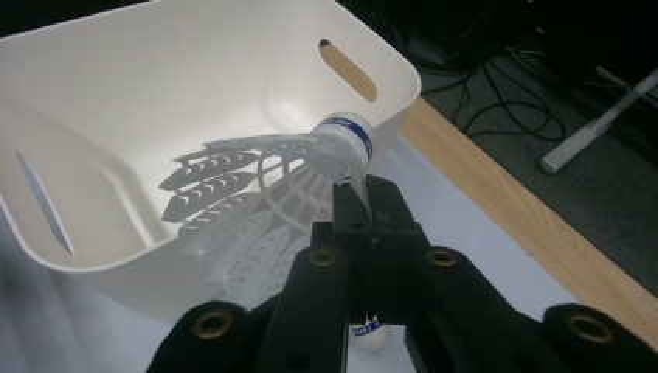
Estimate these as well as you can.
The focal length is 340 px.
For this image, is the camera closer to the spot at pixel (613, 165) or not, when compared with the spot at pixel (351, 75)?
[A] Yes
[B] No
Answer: [B] No
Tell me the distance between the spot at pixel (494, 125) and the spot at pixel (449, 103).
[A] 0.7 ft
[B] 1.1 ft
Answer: [A] 0.7 ft
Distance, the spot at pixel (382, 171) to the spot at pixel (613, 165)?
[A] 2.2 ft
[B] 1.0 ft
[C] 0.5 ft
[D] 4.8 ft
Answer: [D] 4.8 ft
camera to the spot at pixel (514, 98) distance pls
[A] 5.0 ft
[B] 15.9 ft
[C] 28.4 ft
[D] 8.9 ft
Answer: [A] 5.0 ft
